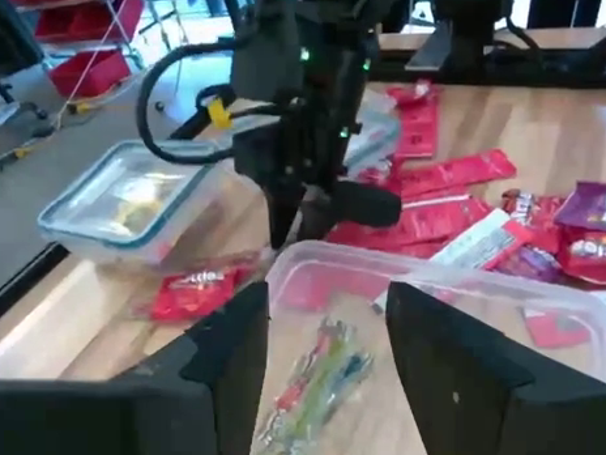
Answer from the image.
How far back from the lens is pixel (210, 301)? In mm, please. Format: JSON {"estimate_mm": 415}
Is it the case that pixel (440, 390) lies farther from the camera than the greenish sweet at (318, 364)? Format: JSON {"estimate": false}
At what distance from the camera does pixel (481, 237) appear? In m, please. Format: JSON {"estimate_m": 0.393}
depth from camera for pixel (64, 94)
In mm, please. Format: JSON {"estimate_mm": 3199}
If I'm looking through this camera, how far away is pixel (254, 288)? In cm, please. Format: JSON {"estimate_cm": 9.8}
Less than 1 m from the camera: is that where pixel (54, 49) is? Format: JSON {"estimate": false}
